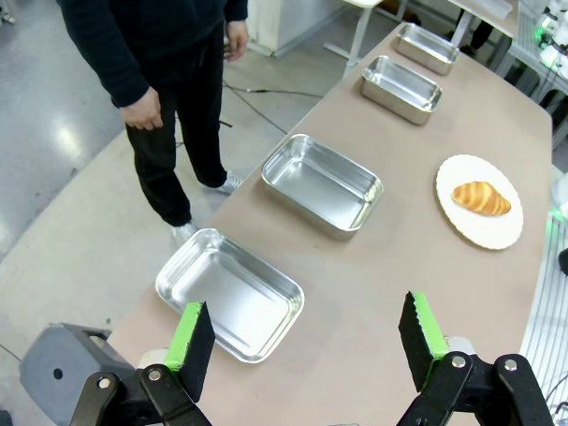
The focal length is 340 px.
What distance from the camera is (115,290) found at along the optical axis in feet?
4.43

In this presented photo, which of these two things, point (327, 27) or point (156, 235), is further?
point (327, 27)

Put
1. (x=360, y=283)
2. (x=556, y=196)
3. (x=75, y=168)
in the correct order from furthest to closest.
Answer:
1. (x=75, y=168)
2. (x=556, y=196)
3. (x=360, y=283)

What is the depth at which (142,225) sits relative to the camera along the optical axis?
150.8cm

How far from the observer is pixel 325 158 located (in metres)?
0.59

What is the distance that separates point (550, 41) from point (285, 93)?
1.63 metres

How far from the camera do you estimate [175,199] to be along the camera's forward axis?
1.29 meters

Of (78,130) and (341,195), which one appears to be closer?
(341,195)

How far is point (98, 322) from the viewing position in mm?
1271

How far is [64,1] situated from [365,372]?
0.77 m

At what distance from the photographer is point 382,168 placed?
64.1 centimetres

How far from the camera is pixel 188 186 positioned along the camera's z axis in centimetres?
160.5

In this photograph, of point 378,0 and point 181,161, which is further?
point 181,161

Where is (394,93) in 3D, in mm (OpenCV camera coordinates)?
(266, -288, 754)

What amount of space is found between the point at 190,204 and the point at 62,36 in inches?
91.20

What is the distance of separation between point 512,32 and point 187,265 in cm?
168.7

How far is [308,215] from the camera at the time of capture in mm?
535

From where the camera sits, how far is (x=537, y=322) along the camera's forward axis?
657mm

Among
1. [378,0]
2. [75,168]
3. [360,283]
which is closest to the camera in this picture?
[360,283]

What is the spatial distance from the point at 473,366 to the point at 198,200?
1558mm

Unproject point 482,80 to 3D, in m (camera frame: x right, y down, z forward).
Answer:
(0.610, -0.406, 0.865)

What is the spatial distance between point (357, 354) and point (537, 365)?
0.55 meters

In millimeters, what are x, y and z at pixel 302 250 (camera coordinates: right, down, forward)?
(30, 60, 539)
